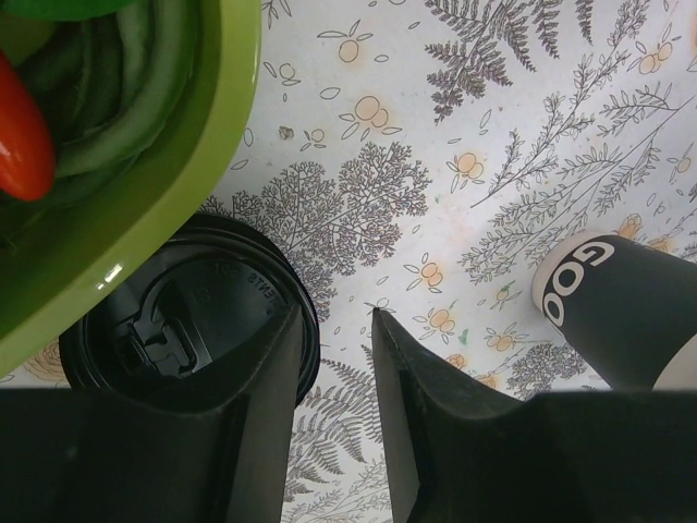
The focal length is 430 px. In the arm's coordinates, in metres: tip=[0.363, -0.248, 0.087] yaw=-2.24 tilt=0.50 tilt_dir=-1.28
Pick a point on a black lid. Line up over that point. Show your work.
Black lid: pixel (219, 280)
Where the gripper would land: (296, 242)
Gap right in the image ≈ -0.037 m
Gap up in the image ≈ 0.004 m
Image right, in the arm's axes = (cos(yaw), sin(yaw)) = (cos(-2.24), sin(-2.24)) = (-0.620, -0.784)
Image up, in the arm's axes = (-sin(yaw), cos(yaw)) = (0.784, -0.620)
Move = gap right × image right + gap up × image up = -0.037 × (-0.620, -0.784) + 0.004 × (0.784, -0.620) = (0.026, 0.027) m
New position = tip + move = (0.363, -0.248) + (0.026, 0.027) = (0.389, -0.221) m
Length of the move = √(0.026² + 0.027²) = 0.037 m
Lined up to begin with (within 0.02 m)? 0.037 ≥ 0.02, so no
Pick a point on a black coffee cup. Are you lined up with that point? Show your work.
Black coffee cup: pixel (618, 296)
Where the gripper would land: (296, 242)
Gap right in the image ≈ 0.148 m
Gap up in the image ≈ -0.024 m
Image right, in the arm's axes = (cos(yaw), sin(yaw)) = (cos(-2.24), sin(-2.24)) = (-0.620, -0.784)
Image up, in the arm's axes = (-sin(yaw), cos(yaw)) = (0.784, -0.620)
Move = gap right × image right + gap up × image up = 0.148 × (-0.620, -0.784) + (-0.024) × (0.784, -0.620) = (-0.111, -0.101) m
New position = tip + move = (0.363, -0.248) + (-0.111, -0.101) = (0.252, -0.349) m
Length of the move = √((-0.111)² + (-0.101)²) = 0.150 m
Lined up (within 0.02 m)? 0.150 ≥ 0.02, so no
